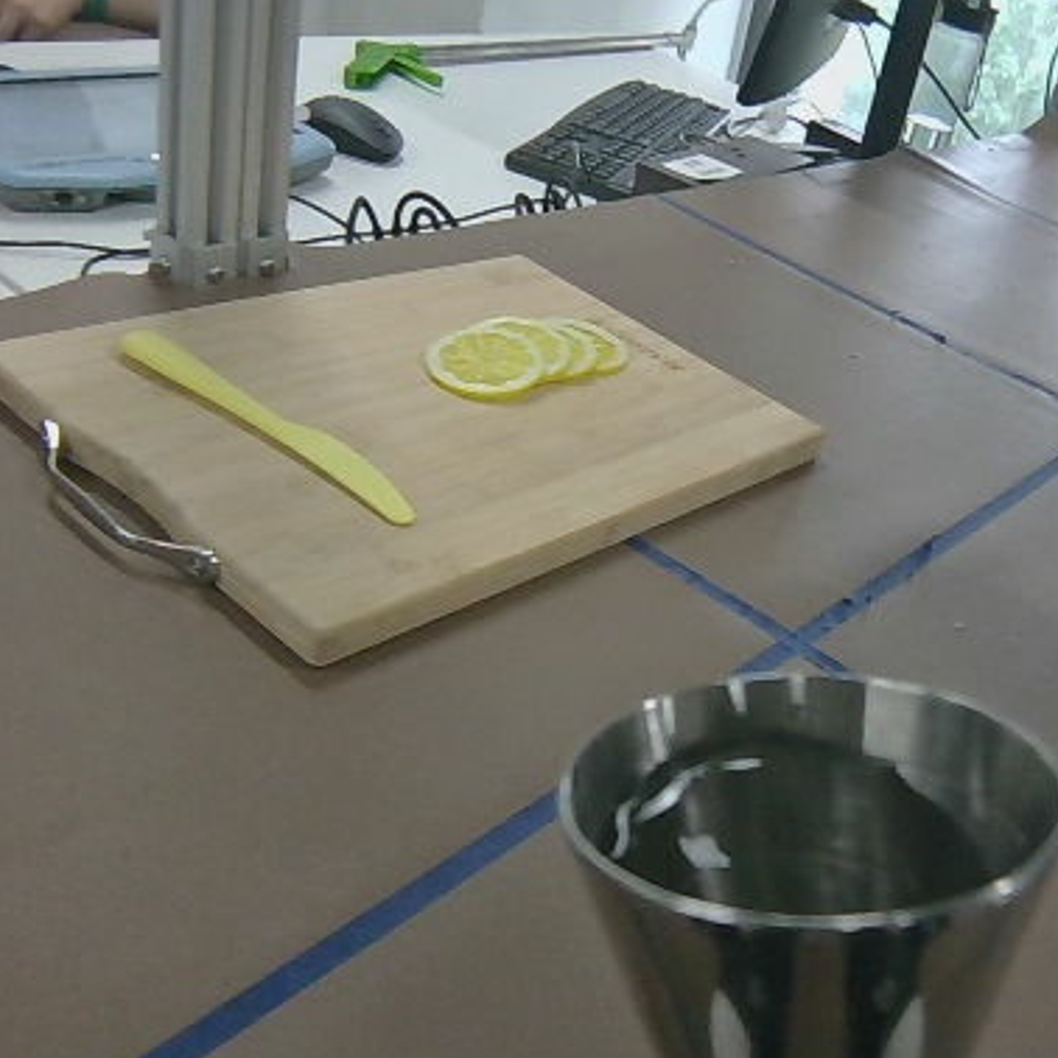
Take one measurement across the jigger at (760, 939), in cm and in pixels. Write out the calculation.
Real span ≈ 4.8 cm
Edges: (611, 939), (1017, 939)
Apparent span = 1017 − 611 = 406 px
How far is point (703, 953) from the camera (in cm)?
14.9
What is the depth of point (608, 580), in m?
0.563
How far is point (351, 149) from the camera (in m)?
1.220
